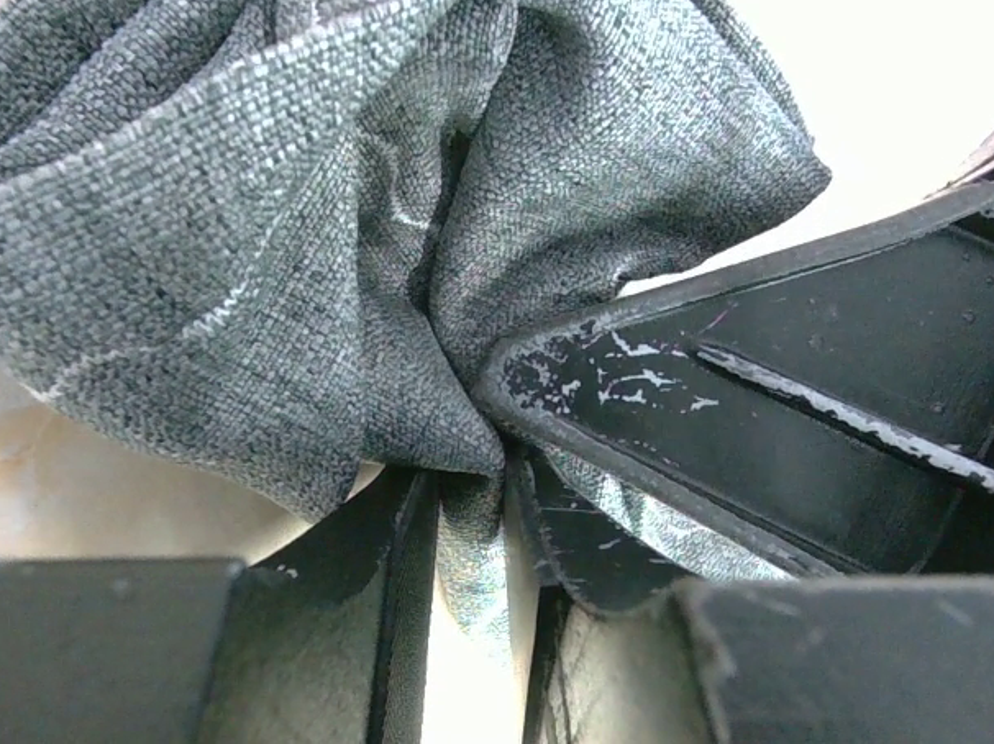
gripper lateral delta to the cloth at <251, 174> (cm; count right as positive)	-2.5
